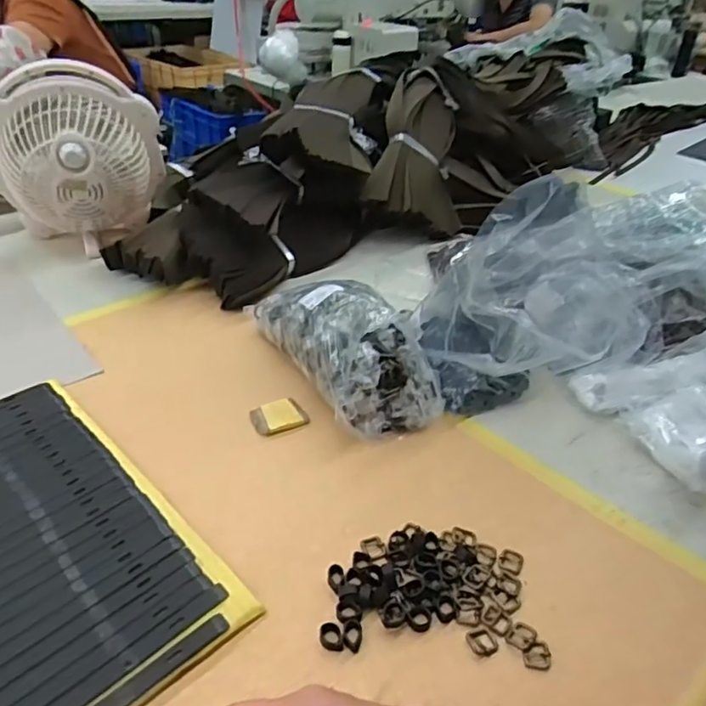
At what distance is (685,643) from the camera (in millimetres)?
478

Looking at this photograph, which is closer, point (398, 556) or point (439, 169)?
point (398, 556)

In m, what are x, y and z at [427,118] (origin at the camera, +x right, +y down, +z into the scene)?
(0.145, -0.455, 1.147)

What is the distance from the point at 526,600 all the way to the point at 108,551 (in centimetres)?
35.3

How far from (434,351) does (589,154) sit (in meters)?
1.084

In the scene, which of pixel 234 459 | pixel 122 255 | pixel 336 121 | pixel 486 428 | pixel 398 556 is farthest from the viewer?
pixel 336 121

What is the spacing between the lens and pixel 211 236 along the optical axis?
2.919ft

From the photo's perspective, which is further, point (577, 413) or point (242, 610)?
point (577, 413)

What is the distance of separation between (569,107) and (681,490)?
48.83 inches

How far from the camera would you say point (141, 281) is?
2.959 ft

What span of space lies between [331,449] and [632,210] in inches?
21.12

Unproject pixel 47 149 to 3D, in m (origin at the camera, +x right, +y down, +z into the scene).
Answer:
(-0.443, -0.294, 0.856)

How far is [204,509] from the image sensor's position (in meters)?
0.549

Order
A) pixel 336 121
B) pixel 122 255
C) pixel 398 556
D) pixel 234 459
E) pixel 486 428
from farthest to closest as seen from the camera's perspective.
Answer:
pixel 336 121, pixel 122 255, pixel 486 428, pixel 234 459, pixel 398 556

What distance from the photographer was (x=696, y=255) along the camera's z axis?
0.723m

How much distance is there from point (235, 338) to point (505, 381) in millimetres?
354

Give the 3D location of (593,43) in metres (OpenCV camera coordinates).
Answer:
(0.672, -0.865, 1.654)

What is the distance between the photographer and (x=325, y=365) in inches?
25.59

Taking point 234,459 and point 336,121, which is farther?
point 336,121

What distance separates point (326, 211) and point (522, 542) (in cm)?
65.7

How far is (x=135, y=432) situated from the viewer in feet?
2.051

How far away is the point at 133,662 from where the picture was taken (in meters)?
0.423

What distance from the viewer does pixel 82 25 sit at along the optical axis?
158.5 cm
